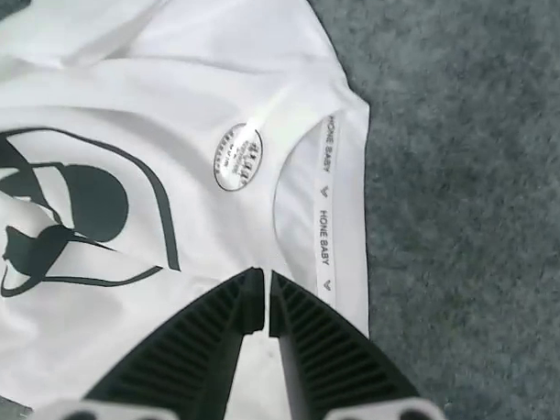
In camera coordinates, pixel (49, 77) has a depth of 18.0 centimeters.
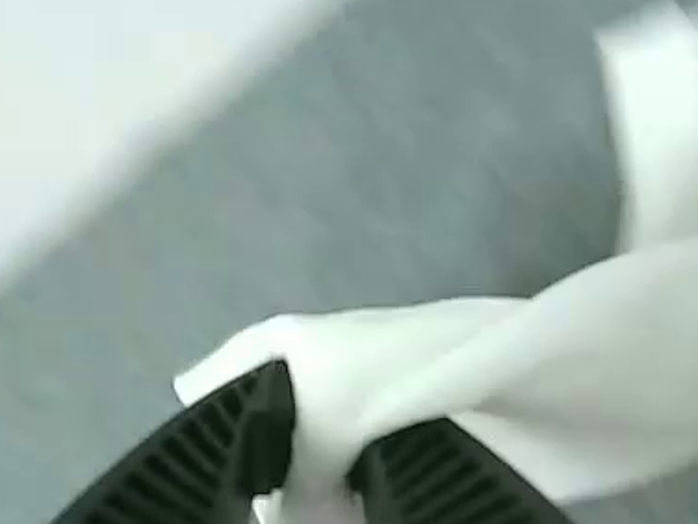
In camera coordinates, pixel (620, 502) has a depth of 31.7 centimeters.
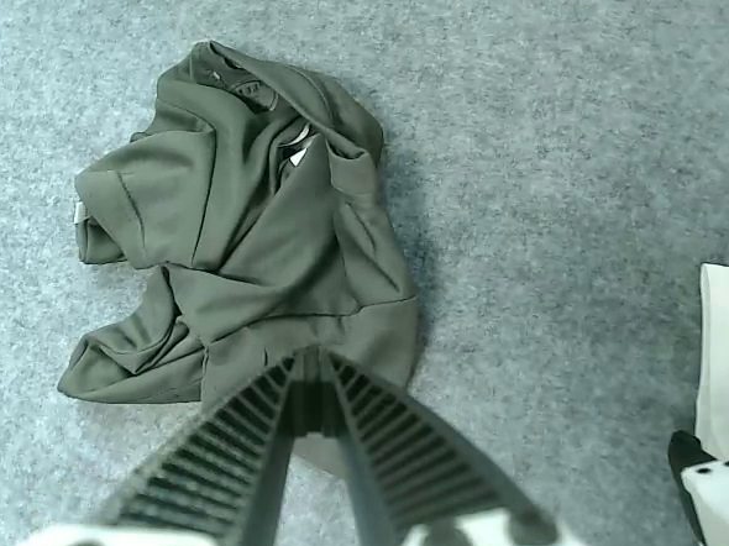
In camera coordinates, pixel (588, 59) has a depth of 31.8 centimeters.
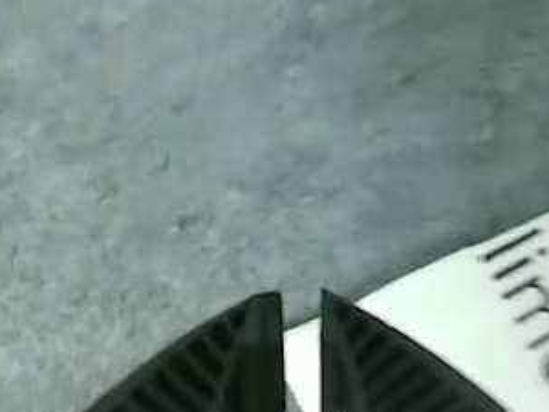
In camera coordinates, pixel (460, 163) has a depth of 24.5 centimeters.
